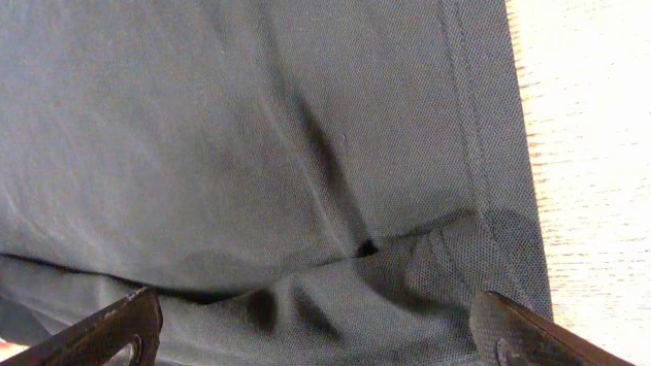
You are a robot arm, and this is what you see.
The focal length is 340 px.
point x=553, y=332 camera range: 6.7 centimetres.
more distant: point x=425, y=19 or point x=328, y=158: Point x=328, y=158.
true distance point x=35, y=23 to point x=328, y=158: 22.9 centimetres.
